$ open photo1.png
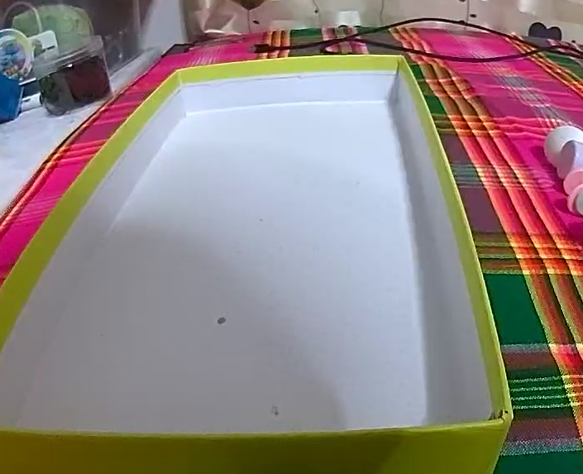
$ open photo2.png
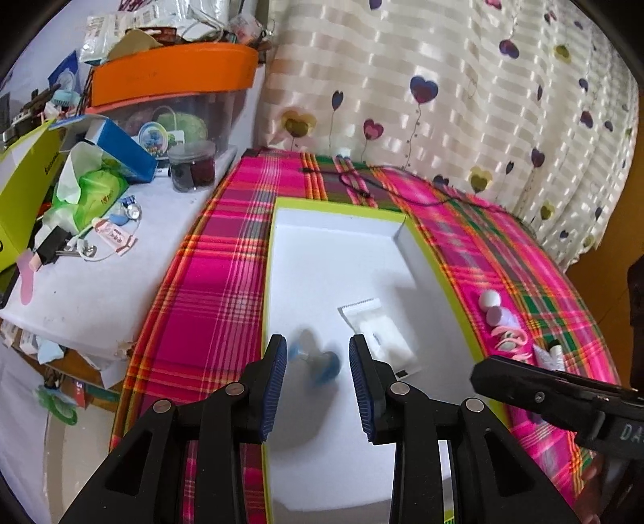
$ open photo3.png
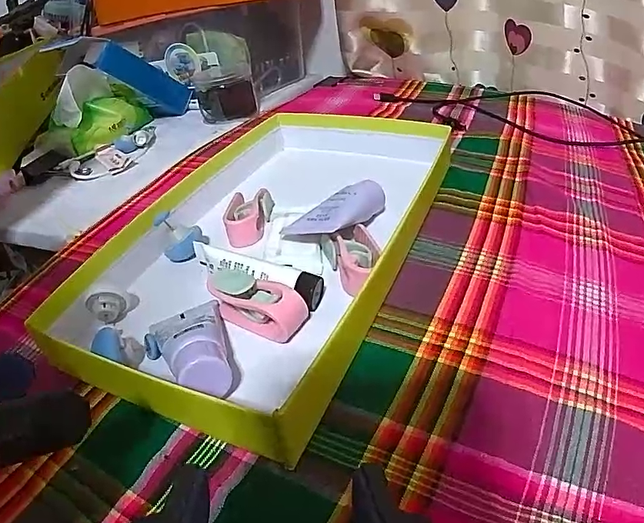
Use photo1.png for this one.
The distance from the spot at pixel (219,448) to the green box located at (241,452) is 0.2 inches.
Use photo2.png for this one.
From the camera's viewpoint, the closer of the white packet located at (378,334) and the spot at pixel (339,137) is the white packet located at (378,334).
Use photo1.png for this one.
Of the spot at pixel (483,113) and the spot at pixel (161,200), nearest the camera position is the spot at pixel (161,200).
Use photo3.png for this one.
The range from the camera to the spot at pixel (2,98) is 19.2 inches.
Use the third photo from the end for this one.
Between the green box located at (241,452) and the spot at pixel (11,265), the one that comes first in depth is the green box located at (241,452).
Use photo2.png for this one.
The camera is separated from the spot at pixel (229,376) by 5.7 inches.
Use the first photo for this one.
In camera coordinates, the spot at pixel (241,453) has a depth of 4.2 inches.
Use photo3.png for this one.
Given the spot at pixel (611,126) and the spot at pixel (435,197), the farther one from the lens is the spot at pixel (611,126).
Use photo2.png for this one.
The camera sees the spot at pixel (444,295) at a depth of 7.8 inches.
